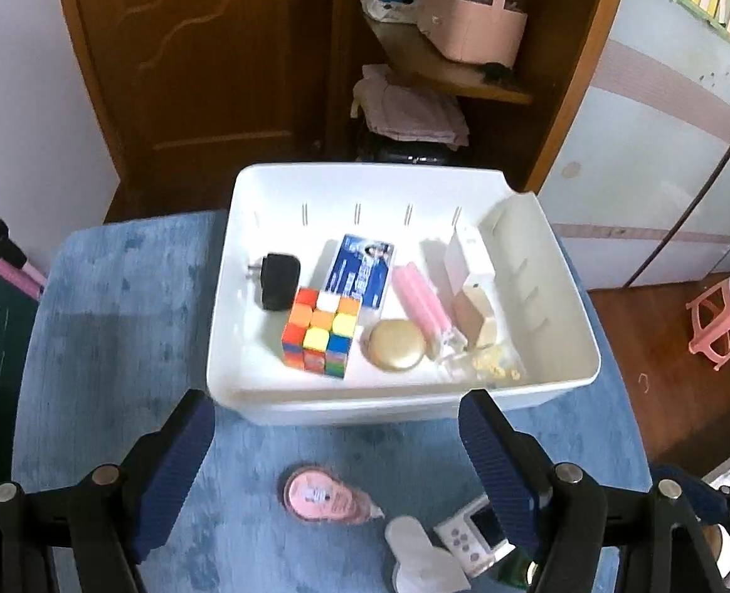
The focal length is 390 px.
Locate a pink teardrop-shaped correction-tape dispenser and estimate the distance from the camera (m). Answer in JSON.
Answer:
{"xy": [323, 499], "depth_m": 0.260}

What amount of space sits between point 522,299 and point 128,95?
50.83 inches

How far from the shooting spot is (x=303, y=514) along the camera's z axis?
253 millimetres

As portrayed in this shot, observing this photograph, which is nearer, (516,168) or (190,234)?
(190,234)

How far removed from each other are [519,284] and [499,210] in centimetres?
8.9

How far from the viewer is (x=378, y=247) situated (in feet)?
1.219

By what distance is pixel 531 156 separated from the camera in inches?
27.83

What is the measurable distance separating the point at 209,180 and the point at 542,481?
1.468 m

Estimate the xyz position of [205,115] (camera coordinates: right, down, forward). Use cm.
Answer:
(-52.6, -61.4, 111.6)

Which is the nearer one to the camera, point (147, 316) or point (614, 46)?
point (147, 316)

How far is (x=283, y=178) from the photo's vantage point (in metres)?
0.361

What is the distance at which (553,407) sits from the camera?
33.3cm

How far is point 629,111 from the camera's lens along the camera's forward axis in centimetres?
60.8

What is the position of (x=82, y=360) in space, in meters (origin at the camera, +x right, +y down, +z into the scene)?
(-0.277, 0.065, 0.303)

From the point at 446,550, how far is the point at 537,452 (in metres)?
0.228

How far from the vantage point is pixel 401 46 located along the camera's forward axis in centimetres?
68.9

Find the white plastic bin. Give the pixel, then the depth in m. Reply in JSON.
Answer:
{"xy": [398, 408], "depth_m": 0.255}

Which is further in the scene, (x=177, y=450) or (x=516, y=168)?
(x=516, y=168)

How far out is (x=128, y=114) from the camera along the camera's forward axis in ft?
3.382

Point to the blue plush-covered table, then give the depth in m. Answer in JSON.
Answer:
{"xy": [119, 326], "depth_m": 0.328}
